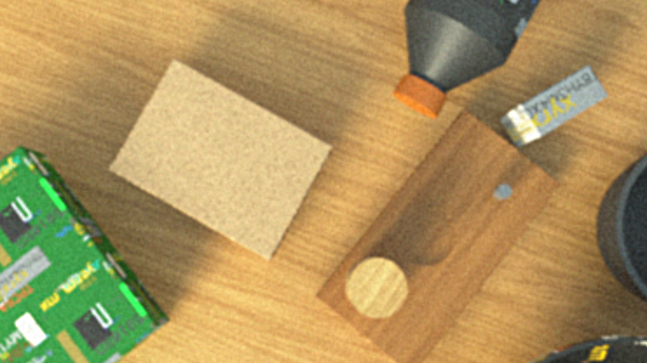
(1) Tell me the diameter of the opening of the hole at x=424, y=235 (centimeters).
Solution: 3.7
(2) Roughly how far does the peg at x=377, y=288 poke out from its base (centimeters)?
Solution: 5.7
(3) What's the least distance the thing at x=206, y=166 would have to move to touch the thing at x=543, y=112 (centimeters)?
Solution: 10.7
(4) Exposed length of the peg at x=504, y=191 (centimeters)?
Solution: 1.6
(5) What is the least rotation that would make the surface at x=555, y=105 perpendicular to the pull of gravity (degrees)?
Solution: 0
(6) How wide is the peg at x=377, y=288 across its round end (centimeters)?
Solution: 3.2
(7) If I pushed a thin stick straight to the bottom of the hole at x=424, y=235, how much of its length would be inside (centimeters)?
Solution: 0.3
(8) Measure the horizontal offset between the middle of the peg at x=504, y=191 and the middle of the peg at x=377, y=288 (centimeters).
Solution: 9.5
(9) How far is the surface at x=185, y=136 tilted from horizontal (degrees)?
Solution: 0
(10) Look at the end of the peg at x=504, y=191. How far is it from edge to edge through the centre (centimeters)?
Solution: 0.8
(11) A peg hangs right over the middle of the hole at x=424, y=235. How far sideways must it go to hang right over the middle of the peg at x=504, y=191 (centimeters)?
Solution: 5.3
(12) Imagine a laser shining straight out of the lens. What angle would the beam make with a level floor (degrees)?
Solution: 86
